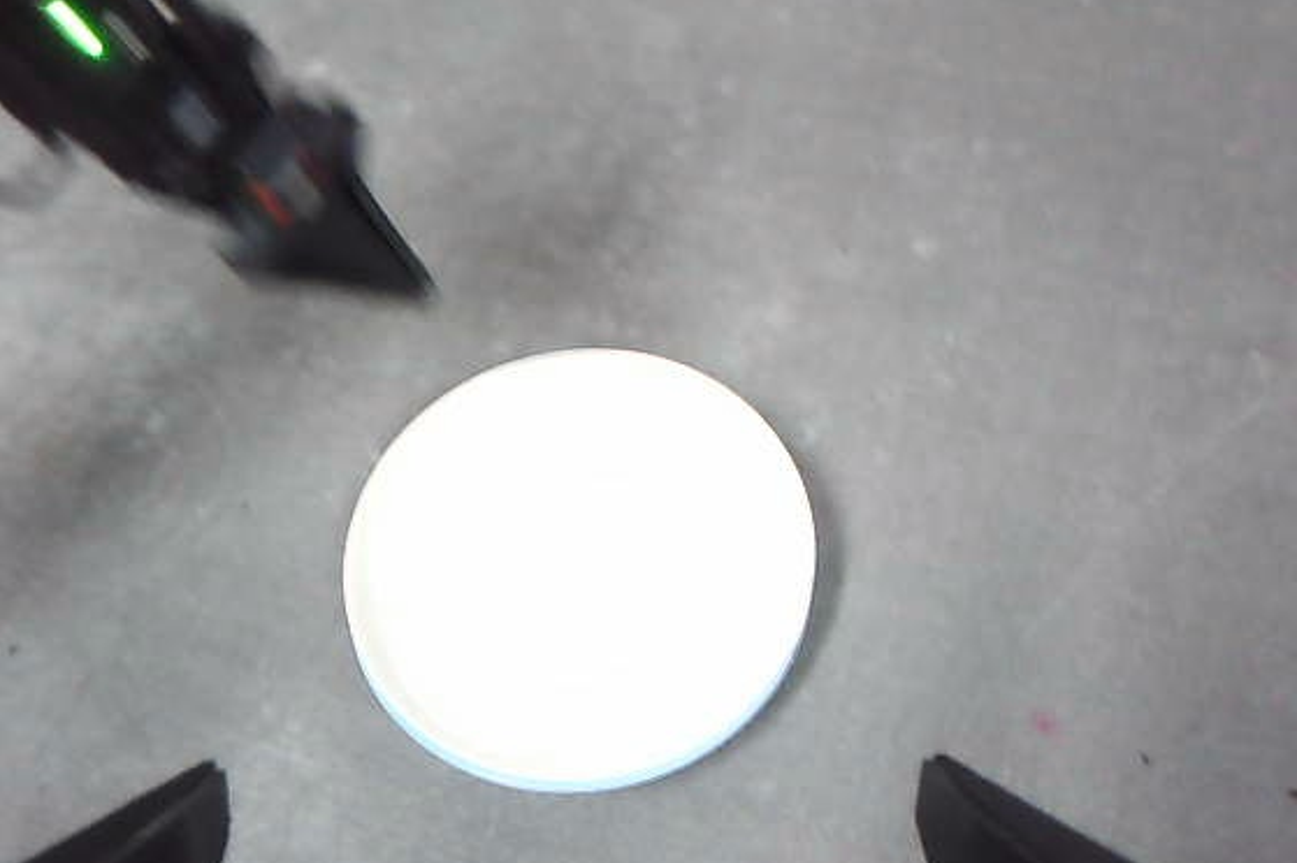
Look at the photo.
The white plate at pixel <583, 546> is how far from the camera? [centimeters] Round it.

Looks like 48 cm.

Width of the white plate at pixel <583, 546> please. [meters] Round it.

Approximately 0.21 m.

